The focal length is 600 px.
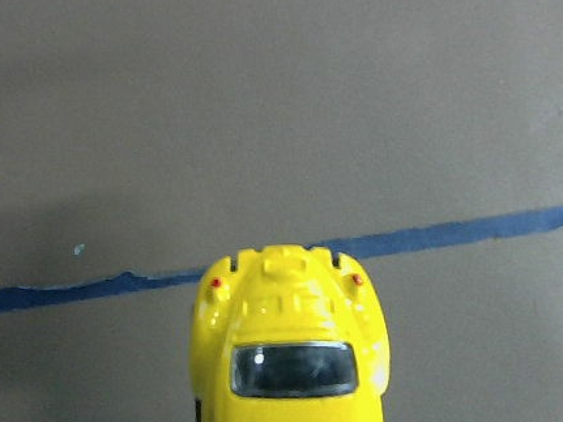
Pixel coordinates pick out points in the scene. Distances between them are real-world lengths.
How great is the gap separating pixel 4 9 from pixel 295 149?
13.8 cm

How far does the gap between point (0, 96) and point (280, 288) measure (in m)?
0.167

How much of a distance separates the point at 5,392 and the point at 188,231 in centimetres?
10.2

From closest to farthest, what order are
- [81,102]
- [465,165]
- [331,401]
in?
[331,401] < [81,102] < [465,165]

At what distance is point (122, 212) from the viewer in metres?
0.254

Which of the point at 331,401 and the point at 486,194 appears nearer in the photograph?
the point at 331,401

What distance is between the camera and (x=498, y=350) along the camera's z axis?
27.6 cm

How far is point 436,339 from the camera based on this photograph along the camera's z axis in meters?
0.272

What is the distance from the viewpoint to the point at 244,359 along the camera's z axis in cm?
13.8

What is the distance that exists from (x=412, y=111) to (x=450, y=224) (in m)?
0.051

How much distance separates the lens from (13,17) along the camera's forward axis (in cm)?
24.4

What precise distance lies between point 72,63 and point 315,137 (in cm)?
10.9

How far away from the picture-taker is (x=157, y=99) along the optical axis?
252 millimetres

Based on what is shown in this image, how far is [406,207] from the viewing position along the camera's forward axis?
0.878 ft

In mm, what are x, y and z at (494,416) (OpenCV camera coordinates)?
(92, 89, 277)

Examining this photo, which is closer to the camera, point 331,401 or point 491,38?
point 331,401

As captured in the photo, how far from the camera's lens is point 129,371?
258mm

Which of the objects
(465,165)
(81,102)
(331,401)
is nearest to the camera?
(331,401)

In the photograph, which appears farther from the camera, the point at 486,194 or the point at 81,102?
the point at 486,194

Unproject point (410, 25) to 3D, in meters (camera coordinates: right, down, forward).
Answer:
(0.056, -0.081, 0.263)

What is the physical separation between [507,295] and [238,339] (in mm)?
173

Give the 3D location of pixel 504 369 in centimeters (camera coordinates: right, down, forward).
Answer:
(9.7, 6.8, 27.7)

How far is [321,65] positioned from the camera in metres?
0.260
